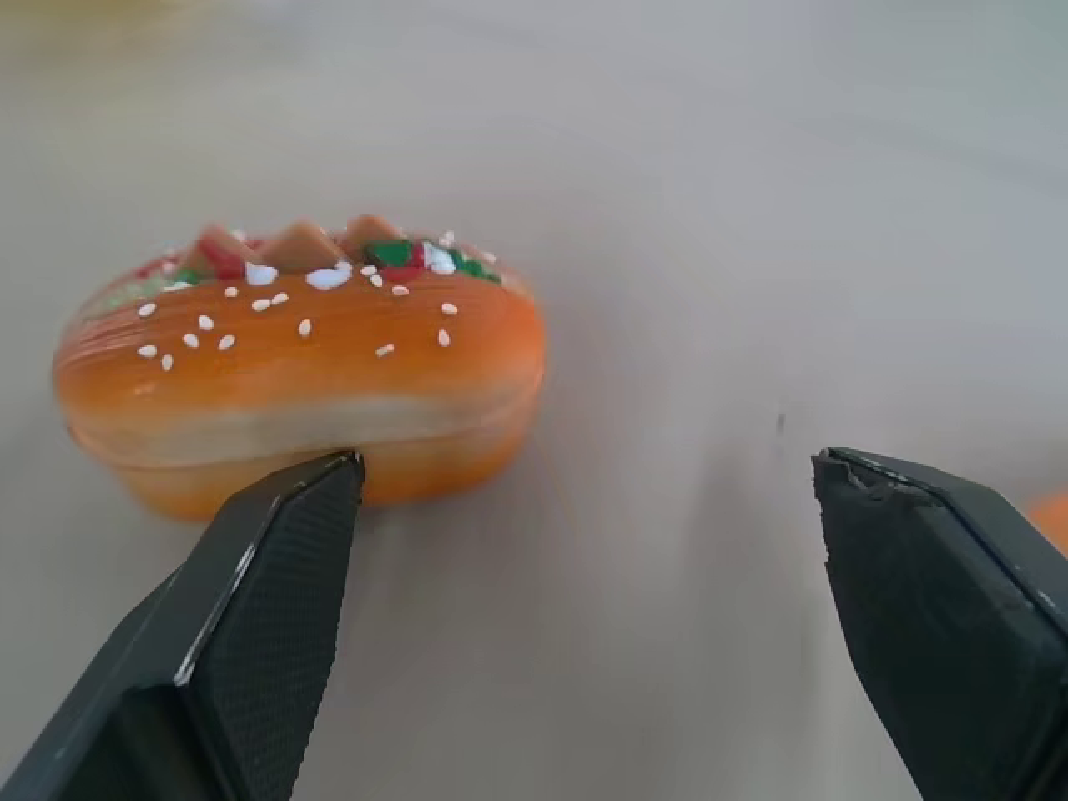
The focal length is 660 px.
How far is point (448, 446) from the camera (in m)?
0.11
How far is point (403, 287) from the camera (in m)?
0.10
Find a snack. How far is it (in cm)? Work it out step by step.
Position in the image: (299, 374)
Edge pixels: (54, 387), (544, 342)
Span in the image = √((544 − 54)² + (387 − 342)²) = 492 px
Actual span ≈ 7.6 cm
Distance from the camera = focal length × actual span / span in the image = 660 × 7.6 / 492 = 10.2 cm
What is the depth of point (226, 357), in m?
0.10
